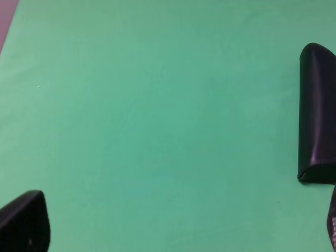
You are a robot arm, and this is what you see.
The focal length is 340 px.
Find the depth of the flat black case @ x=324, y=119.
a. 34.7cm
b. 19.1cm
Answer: a
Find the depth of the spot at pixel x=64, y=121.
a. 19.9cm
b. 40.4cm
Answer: b
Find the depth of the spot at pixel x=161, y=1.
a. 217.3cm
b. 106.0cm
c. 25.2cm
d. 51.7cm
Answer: d
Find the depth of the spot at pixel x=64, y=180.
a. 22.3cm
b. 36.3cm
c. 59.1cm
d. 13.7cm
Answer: b
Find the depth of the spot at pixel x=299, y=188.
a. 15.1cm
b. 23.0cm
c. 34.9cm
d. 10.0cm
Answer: c
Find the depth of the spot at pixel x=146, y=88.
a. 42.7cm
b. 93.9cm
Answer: a
